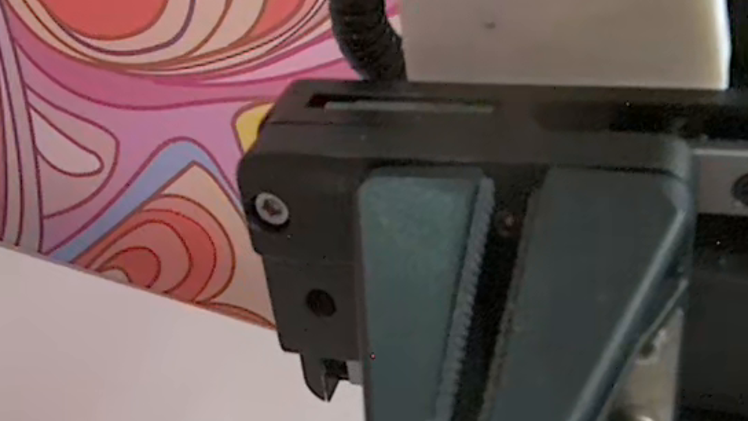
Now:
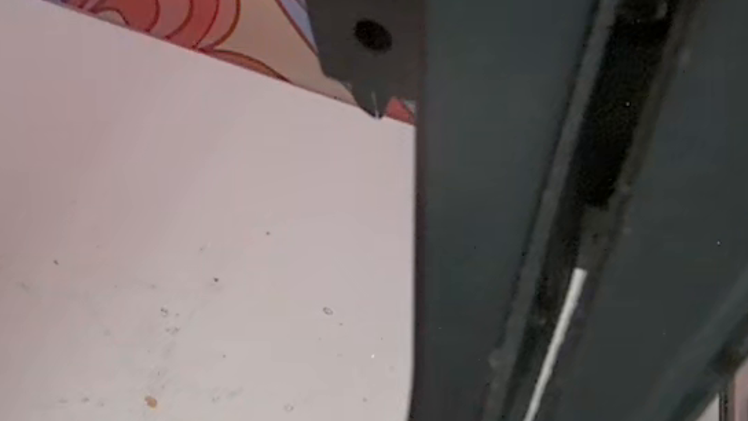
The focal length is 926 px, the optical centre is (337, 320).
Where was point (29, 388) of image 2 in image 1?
out of view
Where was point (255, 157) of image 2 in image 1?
[248, 403]
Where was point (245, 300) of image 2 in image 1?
out of view
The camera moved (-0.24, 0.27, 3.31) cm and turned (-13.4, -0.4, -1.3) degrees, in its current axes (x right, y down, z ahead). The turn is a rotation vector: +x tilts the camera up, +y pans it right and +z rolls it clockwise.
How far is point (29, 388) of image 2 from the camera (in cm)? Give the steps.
In image 1: out of view, so can't triangulate
Depth ≈ 50.7 cm
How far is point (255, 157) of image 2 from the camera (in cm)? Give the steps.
In image 1: (248, 403)
Lens distortion: small, but non-square pixels can throw off triangulation
Depth ≈ 67.0 cm
